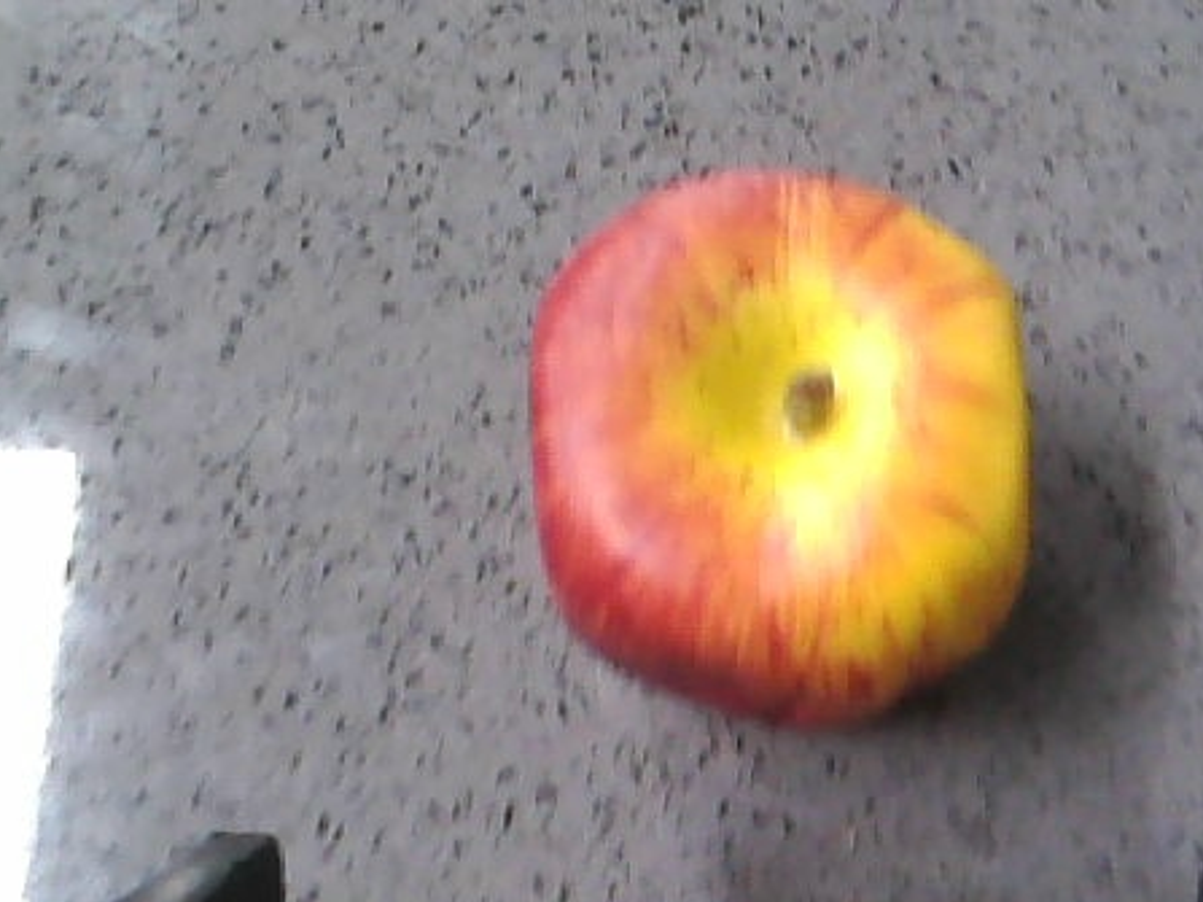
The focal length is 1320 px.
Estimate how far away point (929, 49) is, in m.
0.235
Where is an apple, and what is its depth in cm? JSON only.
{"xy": [781, 405], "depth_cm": 15.7}
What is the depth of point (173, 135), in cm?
22.6
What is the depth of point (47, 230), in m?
0.221
